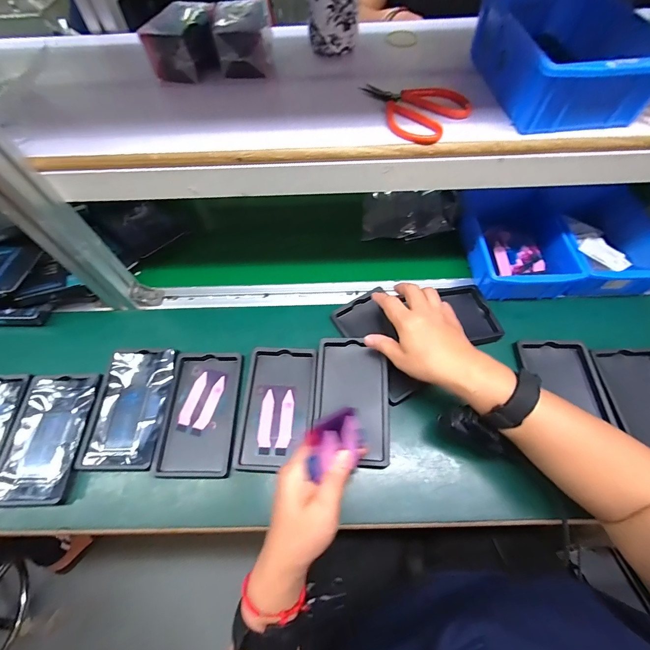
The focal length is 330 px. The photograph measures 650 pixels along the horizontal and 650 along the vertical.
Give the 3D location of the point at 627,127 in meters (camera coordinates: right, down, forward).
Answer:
(0.317, -0.207, 0.347)

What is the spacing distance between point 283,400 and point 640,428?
448mm

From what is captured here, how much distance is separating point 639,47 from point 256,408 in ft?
1.863

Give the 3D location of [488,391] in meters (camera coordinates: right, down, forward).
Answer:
(0.161, 0.065, 0.325)

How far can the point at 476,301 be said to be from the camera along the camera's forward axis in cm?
50.4

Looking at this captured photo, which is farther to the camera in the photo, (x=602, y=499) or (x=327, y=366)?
(x=327, y=366)

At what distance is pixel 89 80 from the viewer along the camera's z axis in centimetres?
47.8

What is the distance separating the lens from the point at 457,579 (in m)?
0.369

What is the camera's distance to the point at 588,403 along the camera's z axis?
429 millimetres

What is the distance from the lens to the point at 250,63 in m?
0.396

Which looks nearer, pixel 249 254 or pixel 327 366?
pixel 327 366

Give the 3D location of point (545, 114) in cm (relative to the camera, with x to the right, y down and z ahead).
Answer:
(21.6, -20.6, 32.4)

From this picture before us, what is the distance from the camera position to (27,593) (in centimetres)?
83.3

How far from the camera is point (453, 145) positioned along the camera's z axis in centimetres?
34.3

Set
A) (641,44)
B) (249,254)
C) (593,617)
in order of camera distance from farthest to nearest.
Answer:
(249,254) > (641,44) > (593,617)

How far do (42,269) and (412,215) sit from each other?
0.597 m

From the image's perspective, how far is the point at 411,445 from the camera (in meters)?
0.411

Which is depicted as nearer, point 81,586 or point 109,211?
point 109,211

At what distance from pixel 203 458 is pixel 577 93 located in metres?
0.548

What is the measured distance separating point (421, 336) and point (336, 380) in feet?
0.448

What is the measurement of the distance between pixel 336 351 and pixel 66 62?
55.3 cm

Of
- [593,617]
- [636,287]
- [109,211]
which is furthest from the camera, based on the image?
[109,211]

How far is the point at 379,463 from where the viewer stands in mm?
390
